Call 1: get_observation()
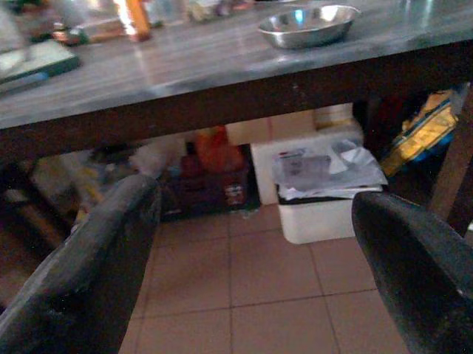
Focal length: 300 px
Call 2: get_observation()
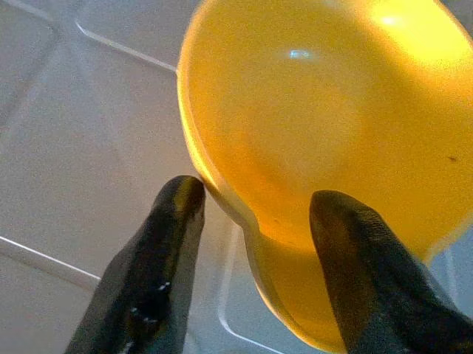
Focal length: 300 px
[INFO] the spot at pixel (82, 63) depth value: 15.6 cm.
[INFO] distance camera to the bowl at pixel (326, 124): 14.8 cm.
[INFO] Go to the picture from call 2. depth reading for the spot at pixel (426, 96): 14.0 cm.
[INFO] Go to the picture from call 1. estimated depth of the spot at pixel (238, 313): 89.1 cm.
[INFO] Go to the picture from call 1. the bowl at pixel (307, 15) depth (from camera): 49.9 cm.
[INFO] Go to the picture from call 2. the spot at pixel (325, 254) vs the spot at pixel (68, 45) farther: The spot at pixel (68, 45).
